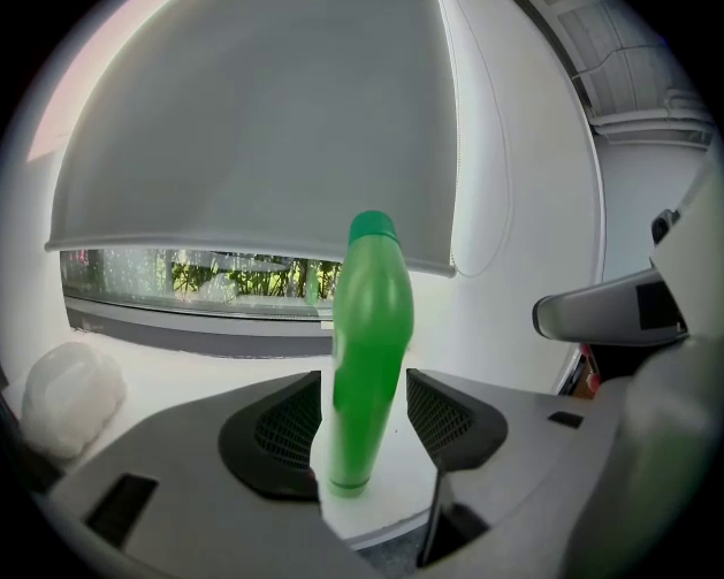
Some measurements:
Compared with the bottle at <366, 342>, is the surface at <492, 265> farther from the camera? Write 1 for yes and 0 for no. 1
How far are the surface at <467, 165> and the surface at <432, 411> from each other? Roughly 33.9 cm.
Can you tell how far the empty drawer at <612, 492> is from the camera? I don't see the empty drawer anywhere in the frame.
The surface at <233, 159> is how far from the camera? Its depth is about 13.8 cm.
